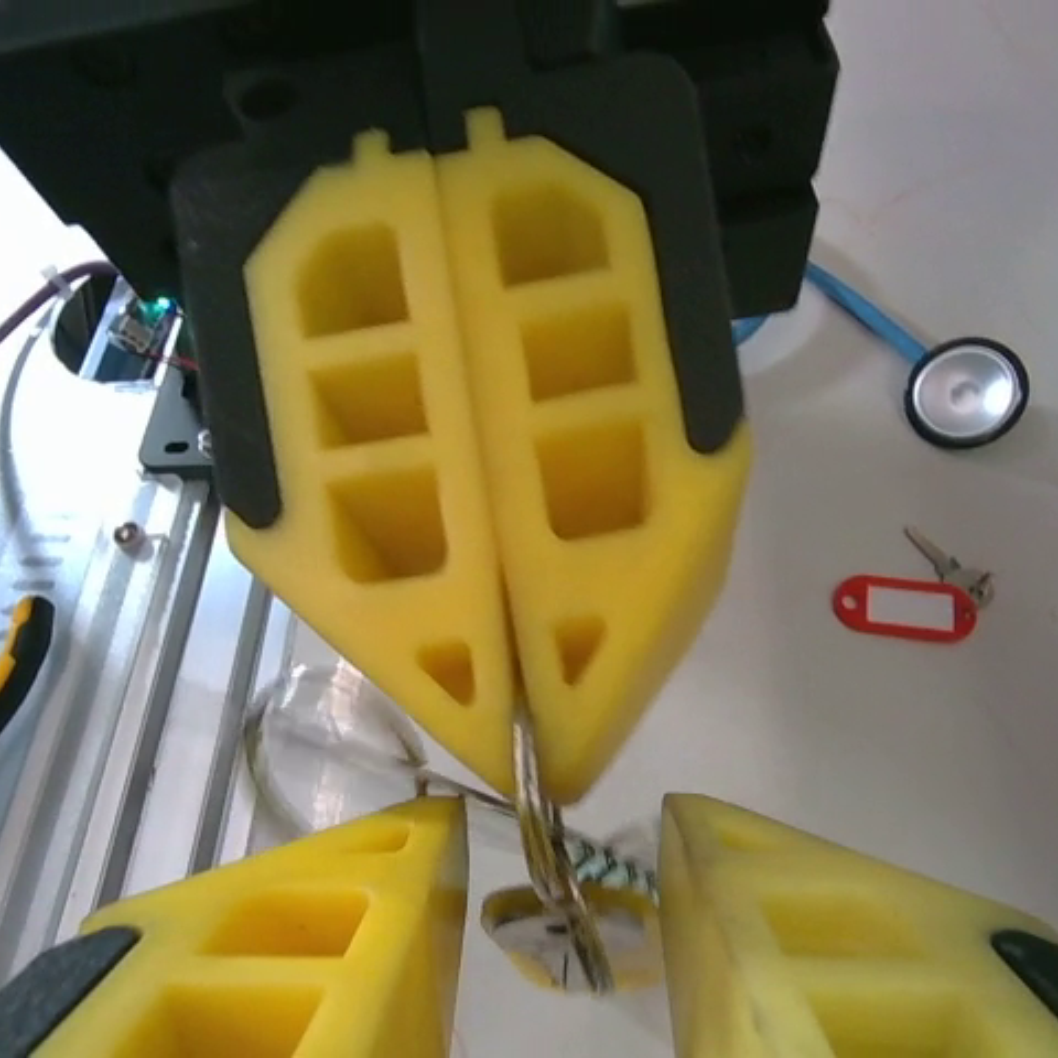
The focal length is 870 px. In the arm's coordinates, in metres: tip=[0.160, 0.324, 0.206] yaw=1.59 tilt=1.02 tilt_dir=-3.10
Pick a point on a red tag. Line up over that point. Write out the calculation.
Red tag: pixel (931, 611)
Going straight down, the gripper lands at: (563, 838)
Offset right in the picture ≈ 0.124 m
Offset up in the picture ≈ 0.118 m
Picture right, in the arm's axes = (cos(yaw), sin(yaw)) = (cos(1.59), sin(1.59)) = (-0.019, 1.000)
Picture up, in the arm's axes = (-sin(yaw), cos(yaw)) = (-1.000, -0.019)
Move = offset right × picture right + offset up × picture up = 0.124 × (-0.019, 1.000) + 0.118 × (-1.000, -0.019) = (-0.120, 0.122) m
Goal = tip + move = (0.160, 0.324) + (-0.120, 0.122) = (0.040, 0.446) m
Distance to move = √((-0.120)² + 0.122²) = 0.171 m
Lined up already (within 0.02 m)? 0.171 ≥ 0.02, so no
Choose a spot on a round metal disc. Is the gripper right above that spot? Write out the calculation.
Round metal disc: pixel (968, 391)
Going straight down, the gripper lands at: (563, 838)
Offset right in the picture ≈ 0.155 m
Offset up in the picture ≈ 0.208 m
Picture right, in the arm's axes = (cos(yaw), sin(yaw)) = (cos(1.59), sin(1.59)) = (-0.019, 1.000)
Picture up, in the arm's axes = (-sin(yaw), cos(yaw)) = (-1.000, -0.019)
Move = offset right × picture right + offset up × picture up = 0.155 × (-0.019, 1.000) + 0.208 × (-1.000, -0.019) = (-0.211, 0.151) m
Goal = tip + move = (0.160, 0.324) + (-0.211, 0.151) = (-0.051, 0.475) m
Distance to move = √((-0.211)² + 0.151²) = 0.259 m
Lined up (within 0.02 m)? 0.259 ≥ 0.02, so no
